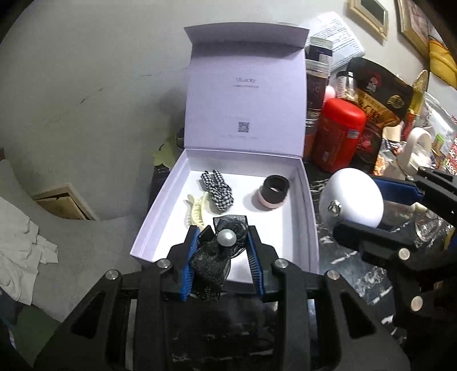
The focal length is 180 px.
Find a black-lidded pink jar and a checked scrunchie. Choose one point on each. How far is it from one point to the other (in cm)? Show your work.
Black-lidded pink jar: pixel (273, 194), depth ≈ 25.8 cm
Checked scrunchie: pixel (218, 190), depth ≈ 29.7 cm
Difference in the image plane ≈ 8.5 cm
Depth difference = 29.7 - 25.8 = 3.9 cm
Distance = √(difference in the image plane² + depth difference²) = √(8.5² + 3.9²) = 9.4 cm
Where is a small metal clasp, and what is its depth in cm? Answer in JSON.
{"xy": [333, 206], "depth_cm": 8.8}
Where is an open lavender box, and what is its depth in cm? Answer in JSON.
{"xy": [310, 217], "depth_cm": 21.8}
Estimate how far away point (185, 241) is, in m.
0.098
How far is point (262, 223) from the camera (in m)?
0.271
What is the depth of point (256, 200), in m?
0.303
